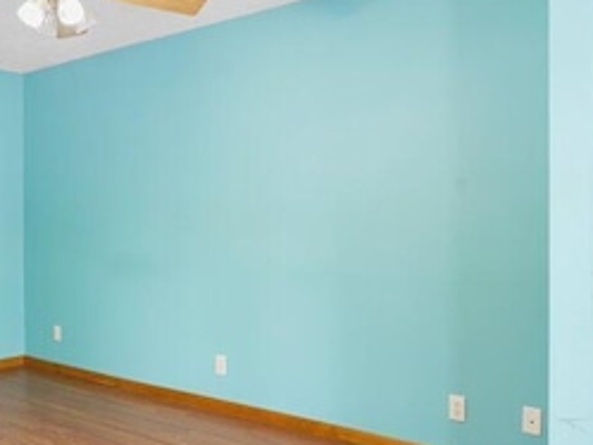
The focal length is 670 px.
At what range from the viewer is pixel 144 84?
4636 millimetres

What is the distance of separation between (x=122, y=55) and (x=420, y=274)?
262 centimetres

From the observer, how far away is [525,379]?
11.1 feet

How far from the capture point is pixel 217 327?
431 centimetres

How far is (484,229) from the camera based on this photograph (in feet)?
11.4

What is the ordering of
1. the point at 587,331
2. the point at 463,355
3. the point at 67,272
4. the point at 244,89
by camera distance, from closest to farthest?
1. the point at 587,331
2. the point at 463,355
3. the point at 244,89
4. the point at 67,272

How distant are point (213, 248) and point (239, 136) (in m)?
0.73

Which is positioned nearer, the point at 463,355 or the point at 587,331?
the point at 587,331

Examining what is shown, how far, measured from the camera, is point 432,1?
3.59 meters

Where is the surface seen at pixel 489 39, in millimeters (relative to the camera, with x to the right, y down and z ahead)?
(845, -855, 3455)

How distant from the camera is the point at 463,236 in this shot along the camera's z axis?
352 centimetres

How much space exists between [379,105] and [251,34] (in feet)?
3.17

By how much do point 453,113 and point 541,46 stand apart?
0.46 m

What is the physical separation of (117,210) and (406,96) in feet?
7.27

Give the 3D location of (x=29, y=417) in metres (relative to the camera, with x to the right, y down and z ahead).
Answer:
(-1.64, 1.21, 3.89)

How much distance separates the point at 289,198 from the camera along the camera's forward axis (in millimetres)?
4022

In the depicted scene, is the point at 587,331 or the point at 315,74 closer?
the point at 587,331

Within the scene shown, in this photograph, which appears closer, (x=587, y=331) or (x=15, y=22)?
(x=587, y=331)

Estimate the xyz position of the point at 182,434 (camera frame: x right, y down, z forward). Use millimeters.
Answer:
(-671, 1219, 3806)

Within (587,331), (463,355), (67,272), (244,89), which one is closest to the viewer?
(587,331)

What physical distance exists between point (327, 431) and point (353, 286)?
833mm

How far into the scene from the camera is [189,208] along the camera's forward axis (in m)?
4.44

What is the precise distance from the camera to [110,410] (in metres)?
4.18
